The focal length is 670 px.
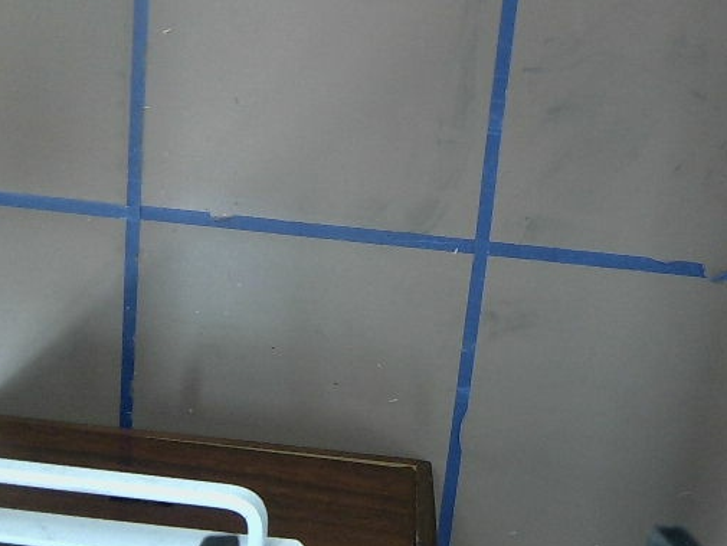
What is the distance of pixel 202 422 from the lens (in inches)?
19.08

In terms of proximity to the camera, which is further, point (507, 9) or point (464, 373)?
point (464, 373)

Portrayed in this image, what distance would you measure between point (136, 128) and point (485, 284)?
10.19 inches

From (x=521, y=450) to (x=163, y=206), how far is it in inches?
11.93

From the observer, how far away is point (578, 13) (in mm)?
428

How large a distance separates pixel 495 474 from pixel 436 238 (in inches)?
6.90

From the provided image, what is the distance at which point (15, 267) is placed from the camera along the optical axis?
0.481m

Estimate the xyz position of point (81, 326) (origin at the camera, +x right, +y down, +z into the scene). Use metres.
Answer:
(-0.201, 0.038, 0.483)

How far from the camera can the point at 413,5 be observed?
1.430 feet

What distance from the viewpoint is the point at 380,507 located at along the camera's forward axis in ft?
1.304

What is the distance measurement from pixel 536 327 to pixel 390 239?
117 millimetres

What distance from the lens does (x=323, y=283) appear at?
464 millimetres

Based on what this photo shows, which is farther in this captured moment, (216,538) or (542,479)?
(542,479)

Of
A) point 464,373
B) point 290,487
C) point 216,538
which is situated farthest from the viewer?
point 464,373

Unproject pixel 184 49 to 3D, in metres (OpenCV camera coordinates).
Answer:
(-0.117, -0.147, 0.452)

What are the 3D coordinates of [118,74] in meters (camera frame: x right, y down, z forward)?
(-0.163, -0.132, 0.457)

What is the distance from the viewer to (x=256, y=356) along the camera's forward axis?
47.5cm

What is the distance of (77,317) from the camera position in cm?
48.2

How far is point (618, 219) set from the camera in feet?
1.450

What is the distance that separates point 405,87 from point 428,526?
27.5 centimetres

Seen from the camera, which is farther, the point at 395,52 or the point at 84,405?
the point at 84,405

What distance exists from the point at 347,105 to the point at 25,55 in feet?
0.717

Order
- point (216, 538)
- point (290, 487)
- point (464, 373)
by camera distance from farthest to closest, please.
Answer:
1. point (464, 373)
2. point (290, 487)
3. point (216, 538)
